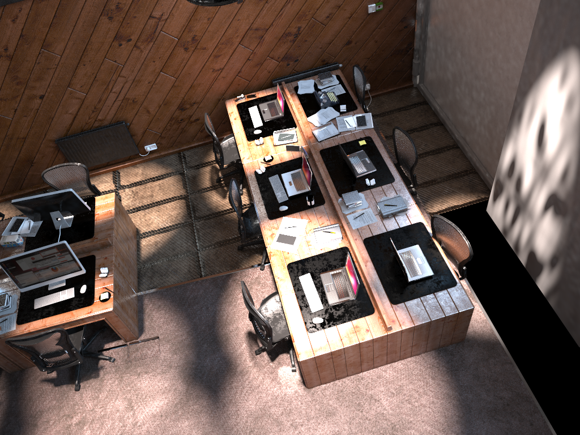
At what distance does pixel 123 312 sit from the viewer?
5572 mm

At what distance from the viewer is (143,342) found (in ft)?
19.0

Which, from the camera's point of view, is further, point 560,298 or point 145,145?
point 145,145

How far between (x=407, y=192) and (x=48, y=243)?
4.26m

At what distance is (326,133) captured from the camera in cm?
650

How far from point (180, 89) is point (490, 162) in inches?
169

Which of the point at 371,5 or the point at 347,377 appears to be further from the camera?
the point at 371,5

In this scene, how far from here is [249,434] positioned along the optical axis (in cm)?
501

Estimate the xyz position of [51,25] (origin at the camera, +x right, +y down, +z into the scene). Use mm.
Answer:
(-2846, -2285, 5987)

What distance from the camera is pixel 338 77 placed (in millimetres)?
7199

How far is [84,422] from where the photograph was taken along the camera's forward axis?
532cm

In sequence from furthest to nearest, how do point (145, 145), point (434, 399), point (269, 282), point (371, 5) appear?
point (145, 145)
point (371, 5)
point (269, 282)
point (434, 399)

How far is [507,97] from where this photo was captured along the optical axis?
5585 millimetres

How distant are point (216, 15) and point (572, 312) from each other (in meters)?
5.30

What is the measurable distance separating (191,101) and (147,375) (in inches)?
151

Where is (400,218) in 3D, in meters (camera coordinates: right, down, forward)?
(1.21, 0.01, 5.50)

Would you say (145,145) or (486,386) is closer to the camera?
(486,386)

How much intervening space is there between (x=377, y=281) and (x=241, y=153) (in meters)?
2.57

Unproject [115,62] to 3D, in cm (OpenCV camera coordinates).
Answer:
(-227, -202, 653)

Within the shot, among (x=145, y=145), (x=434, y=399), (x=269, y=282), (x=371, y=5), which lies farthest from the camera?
(x=145, y=145)

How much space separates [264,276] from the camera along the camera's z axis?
6.16 metres

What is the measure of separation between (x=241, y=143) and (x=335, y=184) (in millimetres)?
1483

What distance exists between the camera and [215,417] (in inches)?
203
